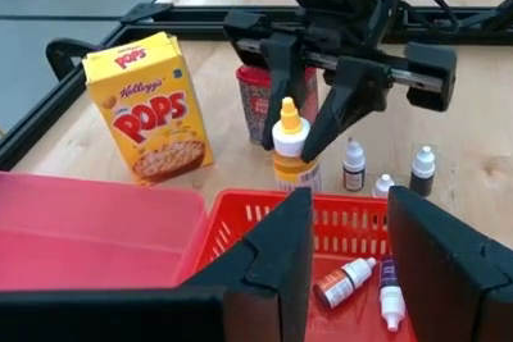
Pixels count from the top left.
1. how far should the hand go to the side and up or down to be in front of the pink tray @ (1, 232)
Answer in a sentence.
Slide 271 millimeters left and 146 millimeters down.
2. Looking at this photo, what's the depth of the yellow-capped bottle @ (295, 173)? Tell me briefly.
287 millimeters, roughly.
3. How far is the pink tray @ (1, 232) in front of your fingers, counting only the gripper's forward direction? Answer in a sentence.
The pink tray @ (1, 232) is 200 millimeters ahead.
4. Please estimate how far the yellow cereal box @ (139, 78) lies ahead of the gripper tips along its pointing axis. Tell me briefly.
Approximately 211 millimeters.
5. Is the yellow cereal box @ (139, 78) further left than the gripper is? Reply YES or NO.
YES
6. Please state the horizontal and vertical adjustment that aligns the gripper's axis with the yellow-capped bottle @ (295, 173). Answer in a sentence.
It's 20 millimeters left and 72 millimeters down in the gripper's frame.
